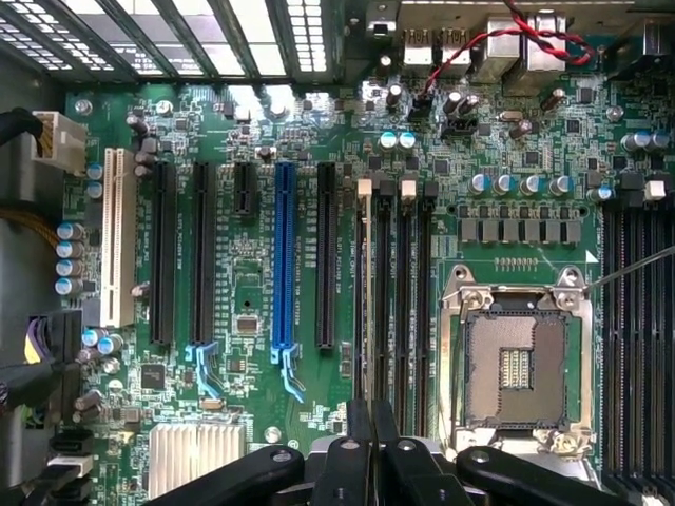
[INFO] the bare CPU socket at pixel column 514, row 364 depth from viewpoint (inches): 8.1
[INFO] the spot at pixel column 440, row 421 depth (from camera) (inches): 8.1
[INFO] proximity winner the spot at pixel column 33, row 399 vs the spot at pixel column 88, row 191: spot at pixel column 33, row 399
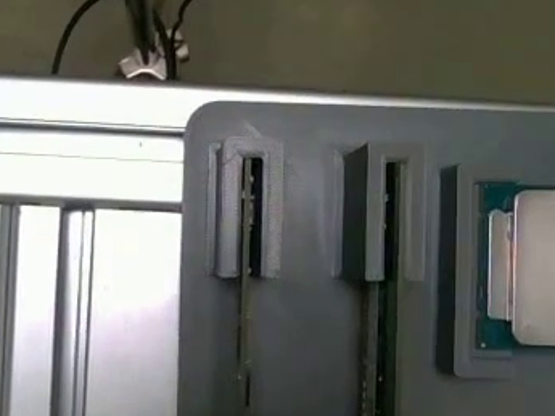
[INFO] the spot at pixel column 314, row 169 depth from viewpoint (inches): 7.2
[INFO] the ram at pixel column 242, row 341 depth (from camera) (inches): 6.7
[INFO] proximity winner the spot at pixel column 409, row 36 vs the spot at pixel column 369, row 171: spot at pixel column 369, row 171
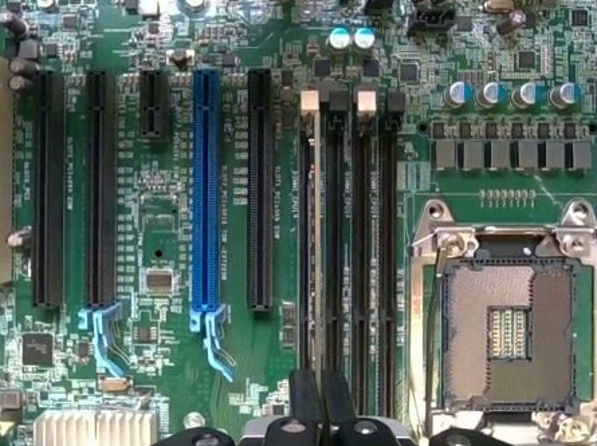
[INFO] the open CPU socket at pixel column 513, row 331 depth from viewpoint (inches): 8.2
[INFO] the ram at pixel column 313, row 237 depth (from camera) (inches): 8.0
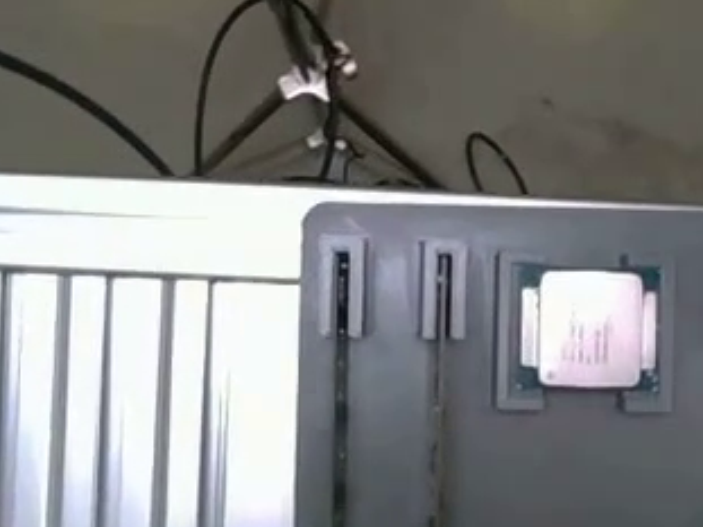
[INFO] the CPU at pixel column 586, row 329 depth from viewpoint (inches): 12.6
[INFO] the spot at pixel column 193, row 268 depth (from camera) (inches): 13.5
